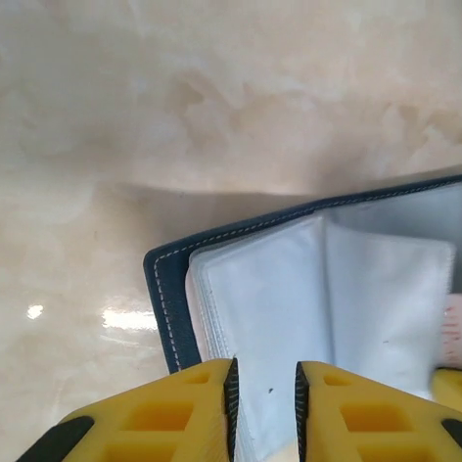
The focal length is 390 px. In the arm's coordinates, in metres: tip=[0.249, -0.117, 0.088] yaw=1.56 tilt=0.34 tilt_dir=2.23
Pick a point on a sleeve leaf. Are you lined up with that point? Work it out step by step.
Sleeve leaf: pixel (252, 334)
Going straight down, the gripper lands at: (229, 298)
Gap right in the image ≈ 0.008 m
Gap up in the image ≈ -0.016 m
Image right, in the arm's axes = (cos(yaw), sin(yaw)) = (cos(1.56), sin(1.56)) = (0.011, 1.000)
Image up, in the arm's axes = (-sin(yaw), cos(yaw)) = (-1.000, 0.011)
Move = gap right × image right + gap up × image up = 0.008 × (0.011, 1.000) + (-0.016) × (-1.000, 0.011) = (0.016, 0.008) m
Target = tip + move = (0.249, -0.117) + (0.016, 0.008) = (0.265, -0.109) m
Length of the move = √(0.016² + 0.008²) = 0.018 m
Lined up (within 0.02 m)? 0.018 < 0.02, so yes
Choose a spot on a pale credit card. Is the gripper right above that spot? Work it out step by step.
Pale credit card: pixel (459, 331)
Going straight down, the gripper lands at: (229, 298)
Gap right in the image ≈ 0.082 m
Gap up in the image ≈ -0.011 m
Image right, in the arm's axes = (cos(yaw), sin(yaw)) = (cos(1.56), sin(1.56)) = (0.011, 1.000)
Image up, in the arm's axes = (-sin(yaw), cos(yaw)) = (-1.000, 0.011)
Move = gap right × image right + gap up × image up = 0.082 × (0.011, 1.000) + (-0.011) × (-1.000, 0.011) = (0.012, 0.082) m
Target = tip + move = (0.249, -0.117) + (0.012, 0.082) = (0.261, -0.035) m
Length of the move = √(0.012² + 0.082²) = 0.083 m
Lined up (within 0.02 m)? 0.083 ≥ 0.02, so no
